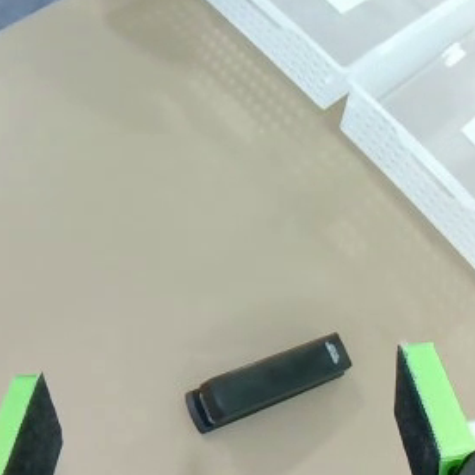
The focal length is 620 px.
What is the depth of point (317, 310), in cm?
48.3
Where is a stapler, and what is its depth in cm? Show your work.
Location: (269, 381)
Edges: (189, 413), (344, 351)
Size in the image = sqrt((344 - 189)**2 + (413 - 351)**2) = 167 px
Real size ~ 12.0 cm
Distance = focal length * real size / size in the image = 620 * 12.0 / 167 = 44.6 cm
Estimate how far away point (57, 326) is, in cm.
46.7
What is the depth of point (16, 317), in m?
0.468
